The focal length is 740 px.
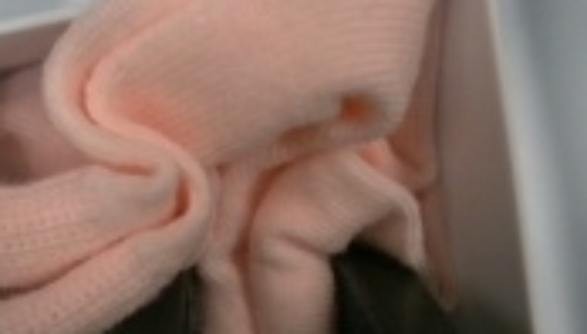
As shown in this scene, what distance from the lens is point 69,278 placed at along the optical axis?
6.6 centimetres

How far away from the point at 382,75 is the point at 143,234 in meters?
0.028

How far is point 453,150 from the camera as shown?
87mm

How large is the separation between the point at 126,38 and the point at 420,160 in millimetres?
32

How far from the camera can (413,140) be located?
0.253 feet

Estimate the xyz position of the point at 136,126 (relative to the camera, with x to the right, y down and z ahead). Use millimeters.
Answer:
(-15, -4, 70)

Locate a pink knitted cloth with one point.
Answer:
[231, 170]

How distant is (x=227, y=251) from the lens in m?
0.076

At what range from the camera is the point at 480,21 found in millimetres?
78

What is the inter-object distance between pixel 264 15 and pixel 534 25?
8.2cm

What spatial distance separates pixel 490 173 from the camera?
0.272 ft

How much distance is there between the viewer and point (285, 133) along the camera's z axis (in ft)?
0.217

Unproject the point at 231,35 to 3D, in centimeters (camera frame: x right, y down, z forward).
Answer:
(-0.6, -1.2, 6.8)

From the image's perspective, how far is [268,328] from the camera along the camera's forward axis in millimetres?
76

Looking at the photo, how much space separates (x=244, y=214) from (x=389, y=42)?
2.2 centimetres
